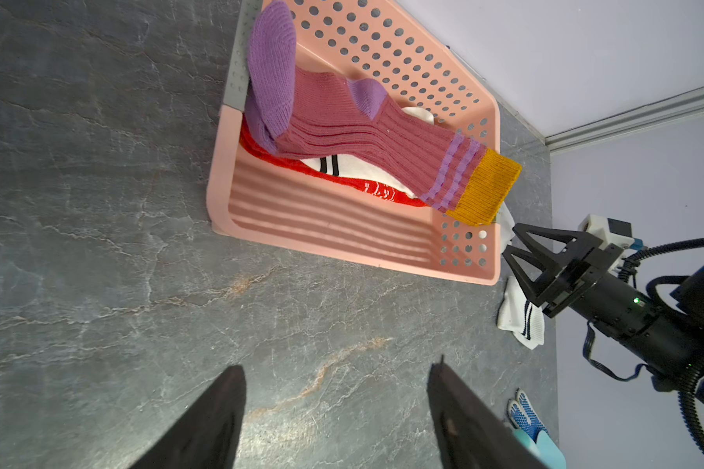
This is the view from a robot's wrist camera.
Centering the claw on the pink basket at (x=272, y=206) means moving it 52 mm left and 1 mm up.
The pink basket sits 235 mm from the camera.
